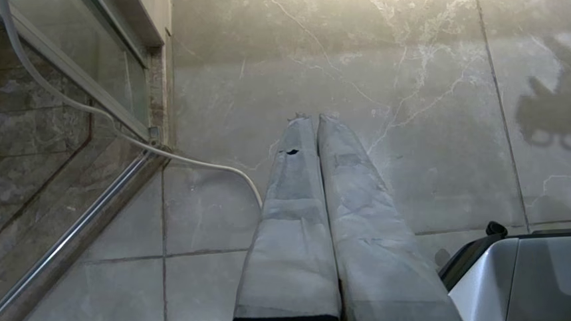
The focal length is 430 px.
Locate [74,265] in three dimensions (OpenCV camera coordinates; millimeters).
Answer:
(-342, 170, 691)

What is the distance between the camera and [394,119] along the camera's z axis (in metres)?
0.753

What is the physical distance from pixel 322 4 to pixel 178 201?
1.463 feet

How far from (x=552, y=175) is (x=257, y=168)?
1.627ft

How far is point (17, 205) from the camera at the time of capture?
2.272ft

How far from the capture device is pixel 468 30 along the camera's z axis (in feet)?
2.596

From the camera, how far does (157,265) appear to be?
2.272ft

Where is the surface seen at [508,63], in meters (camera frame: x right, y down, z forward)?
(0.400, -0.174, 0.776)

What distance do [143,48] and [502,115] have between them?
24.63 inches

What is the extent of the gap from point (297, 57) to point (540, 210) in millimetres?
483

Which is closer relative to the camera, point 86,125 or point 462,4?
point 86,125

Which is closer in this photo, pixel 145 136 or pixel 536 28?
pixel 145 136

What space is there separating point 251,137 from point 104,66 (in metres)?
0.280

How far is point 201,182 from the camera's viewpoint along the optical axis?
0.726 metres

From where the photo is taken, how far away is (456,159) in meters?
0.736

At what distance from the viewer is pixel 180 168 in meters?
0.732

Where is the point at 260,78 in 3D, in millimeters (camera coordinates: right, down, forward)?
(-45, -147, 771)

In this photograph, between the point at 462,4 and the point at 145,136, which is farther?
the point at 462,4

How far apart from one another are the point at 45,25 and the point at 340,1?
54.9cm

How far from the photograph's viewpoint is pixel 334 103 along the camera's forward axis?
75.1cm

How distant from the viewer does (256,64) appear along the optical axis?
0.777 metres
